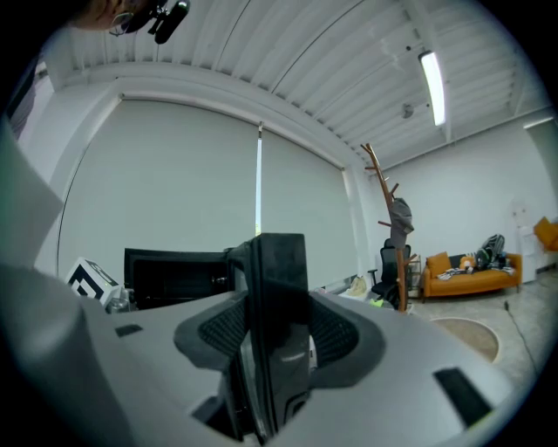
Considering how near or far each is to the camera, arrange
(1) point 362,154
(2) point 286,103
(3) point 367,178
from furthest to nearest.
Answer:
(3) point 367,178
(1) point 362,154
(2) point 286,103

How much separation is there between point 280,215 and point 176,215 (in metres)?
0.90

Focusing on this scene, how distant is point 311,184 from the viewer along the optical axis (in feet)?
5.53

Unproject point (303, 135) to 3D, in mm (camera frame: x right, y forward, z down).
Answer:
(338, 1637, -1271)

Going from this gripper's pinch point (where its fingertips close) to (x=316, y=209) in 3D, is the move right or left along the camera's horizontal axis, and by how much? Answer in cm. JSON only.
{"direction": "right", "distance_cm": 46.5}

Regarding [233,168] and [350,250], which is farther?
[350,250]

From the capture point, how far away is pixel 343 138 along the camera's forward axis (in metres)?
1.95

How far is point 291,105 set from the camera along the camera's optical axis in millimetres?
1380

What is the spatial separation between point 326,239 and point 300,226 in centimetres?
46.2

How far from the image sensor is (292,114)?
144.1 centimetres

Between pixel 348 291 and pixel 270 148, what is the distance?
6.993 feet

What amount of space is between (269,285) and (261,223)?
110.1 cm

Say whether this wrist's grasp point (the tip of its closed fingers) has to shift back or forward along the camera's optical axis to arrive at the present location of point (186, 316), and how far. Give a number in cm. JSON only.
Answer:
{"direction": "back", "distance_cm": 5.2}

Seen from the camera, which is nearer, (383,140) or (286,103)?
(286,103)

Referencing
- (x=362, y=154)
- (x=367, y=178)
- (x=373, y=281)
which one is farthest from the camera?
(x=367, y=178)

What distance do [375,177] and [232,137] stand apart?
10.155 ft

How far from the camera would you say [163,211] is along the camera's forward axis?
0.76 m

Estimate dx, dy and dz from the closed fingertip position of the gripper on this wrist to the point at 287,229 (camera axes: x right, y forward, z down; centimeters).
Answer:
(8.1, 121.4, -1.4)

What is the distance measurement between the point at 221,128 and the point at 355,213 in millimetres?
2293

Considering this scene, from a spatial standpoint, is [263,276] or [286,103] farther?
[286,103]

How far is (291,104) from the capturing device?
1386 mm

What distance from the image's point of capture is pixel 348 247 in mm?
1891

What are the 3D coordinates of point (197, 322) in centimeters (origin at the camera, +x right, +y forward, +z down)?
(-4.4, 5.4, 5.2)

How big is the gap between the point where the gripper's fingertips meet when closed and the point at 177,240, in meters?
0.99

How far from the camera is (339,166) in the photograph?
2243 millimetres

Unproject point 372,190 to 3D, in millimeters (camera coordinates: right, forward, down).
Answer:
(2120, 2590, -792)

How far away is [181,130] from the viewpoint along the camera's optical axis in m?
0.89
